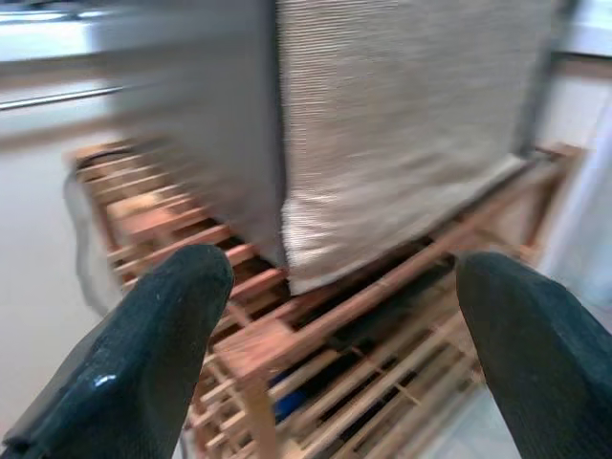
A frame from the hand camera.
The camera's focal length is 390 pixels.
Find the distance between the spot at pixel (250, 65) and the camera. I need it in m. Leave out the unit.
0.250
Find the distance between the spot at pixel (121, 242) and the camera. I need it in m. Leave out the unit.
0.652
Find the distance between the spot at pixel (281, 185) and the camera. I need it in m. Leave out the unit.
0.280
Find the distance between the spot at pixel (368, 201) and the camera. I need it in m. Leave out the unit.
0.283
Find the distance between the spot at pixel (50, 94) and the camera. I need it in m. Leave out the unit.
0.520
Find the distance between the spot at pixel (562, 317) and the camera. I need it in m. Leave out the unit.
0.066
